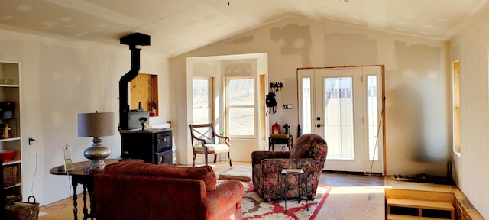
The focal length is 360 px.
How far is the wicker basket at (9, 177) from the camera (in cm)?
424.0
